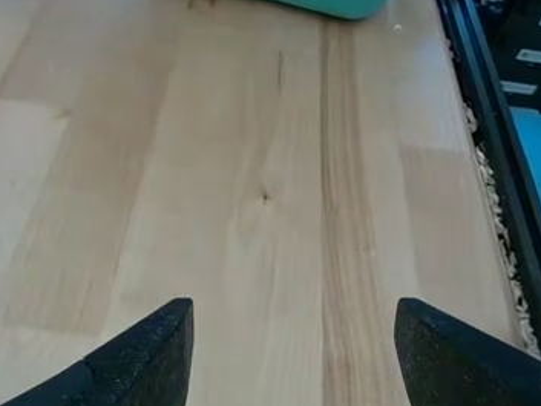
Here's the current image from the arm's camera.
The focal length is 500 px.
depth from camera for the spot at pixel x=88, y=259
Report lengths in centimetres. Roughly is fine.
22
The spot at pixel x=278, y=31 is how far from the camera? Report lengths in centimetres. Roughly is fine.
36
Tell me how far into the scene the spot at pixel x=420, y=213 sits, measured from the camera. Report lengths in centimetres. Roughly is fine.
27
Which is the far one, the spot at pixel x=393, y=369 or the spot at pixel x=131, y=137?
spot at pixel x=131, y=137
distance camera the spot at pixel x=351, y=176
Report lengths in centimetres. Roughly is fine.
28
